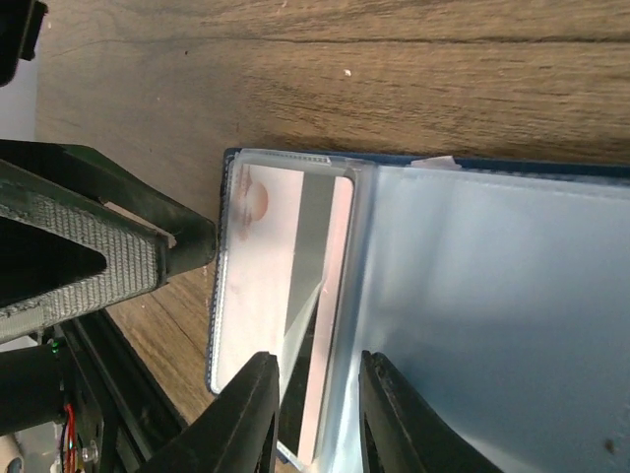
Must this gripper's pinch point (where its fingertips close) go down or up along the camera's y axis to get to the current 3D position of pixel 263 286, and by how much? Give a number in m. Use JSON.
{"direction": "up", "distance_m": 0.018}

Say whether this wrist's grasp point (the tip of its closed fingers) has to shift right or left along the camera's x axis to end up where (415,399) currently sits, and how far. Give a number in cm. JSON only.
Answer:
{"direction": "right", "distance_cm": 1.7}

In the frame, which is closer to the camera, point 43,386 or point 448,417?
point 448,417

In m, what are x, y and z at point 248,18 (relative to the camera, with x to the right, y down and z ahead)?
(-0.025, -0.086, 0.150)

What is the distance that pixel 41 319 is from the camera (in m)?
0.108

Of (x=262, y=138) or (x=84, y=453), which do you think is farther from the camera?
(x=84, y=453)

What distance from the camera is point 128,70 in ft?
0.791

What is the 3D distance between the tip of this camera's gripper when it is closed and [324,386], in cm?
1.5

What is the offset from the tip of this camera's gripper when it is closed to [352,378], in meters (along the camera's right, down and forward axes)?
(0.009, 0.005, 0.011)

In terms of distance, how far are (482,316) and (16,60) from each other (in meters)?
0.173

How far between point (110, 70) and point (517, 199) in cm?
28.1

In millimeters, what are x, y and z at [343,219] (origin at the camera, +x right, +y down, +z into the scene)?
(8, -5, 102)

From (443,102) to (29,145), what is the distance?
5.81 inches

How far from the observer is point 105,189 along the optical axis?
14.2 centimetres

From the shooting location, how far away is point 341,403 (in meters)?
0.107

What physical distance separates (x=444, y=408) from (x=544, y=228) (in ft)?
0.153

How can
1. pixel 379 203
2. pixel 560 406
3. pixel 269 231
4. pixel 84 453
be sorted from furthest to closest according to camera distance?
pixel 84 453 → pixel 269 231 → pixel 379 203 → pixel 560 406

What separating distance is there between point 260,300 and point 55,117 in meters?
0.376

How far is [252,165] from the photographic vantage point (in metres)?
0.130

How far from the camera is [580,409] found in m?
0.071

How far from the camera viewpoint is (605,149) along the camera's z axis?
7.1 centimetres

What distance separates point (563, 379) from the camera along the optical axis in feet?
0.239

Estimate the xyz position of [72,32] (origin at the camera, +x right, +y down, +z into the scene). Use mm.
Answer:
(-210, -178, 332)

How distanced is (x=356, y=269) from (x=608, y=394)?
58mm

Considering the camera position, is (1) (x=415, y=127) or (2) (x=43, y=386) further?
(2) (x=43, y=386)

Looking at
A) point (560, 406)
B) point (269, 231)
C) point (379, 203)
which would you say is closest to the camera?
point (560, 406)

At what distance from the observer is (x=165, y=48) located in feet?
0.663
